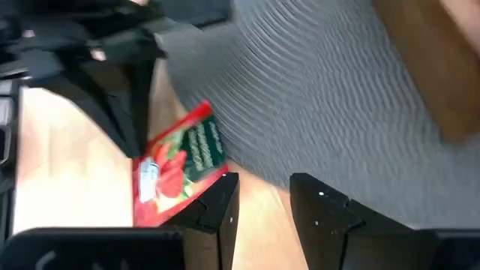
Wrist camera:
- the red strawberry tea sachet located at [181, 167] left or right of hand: Left.
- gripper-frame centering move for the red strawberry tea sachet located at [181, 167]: Left by 5.3 cm, down by 2.3 cm.
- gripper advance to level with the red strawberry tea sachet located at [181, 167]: 5.2 cm.
